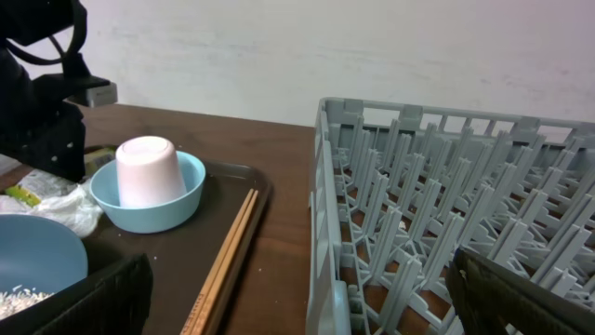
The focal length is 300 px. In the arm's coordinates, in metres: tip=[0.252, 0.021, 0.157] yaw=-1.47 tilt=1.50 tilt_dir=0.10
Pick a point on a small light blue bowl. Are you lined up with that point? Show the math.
Small light blue bowl: at (155, 219)
Going straight down, the gripper lands: below the picture
Offset right in the picture: about -0.138 m
Offset up in the picture: about 0.178 m
Picture right, in the arm's axes = (cos(yaw), sin(yaw)) = (cos(-1.47), sin(-1.47)) = (0.101, -0.995)
Picture up, in the arm's axes = (-sin(yaw), cos(yaw)) = (0.995, 0.101)
Move = offset right * picture right + offset up * picture up = -0.138 * (0.101, -0.995) + 0.178 * (0.995, 0.101) = (0.163, 0.155) m
Target = tip + move = (0.252, 0.021) + (0.163, 0.155) = (0.415, 0.176) m
Length of the move = sqrt(0.163^2 + 0.155^2) = 0.225 m
Lined up (within 0.02 m)? 0.225 >= 0.02, so no
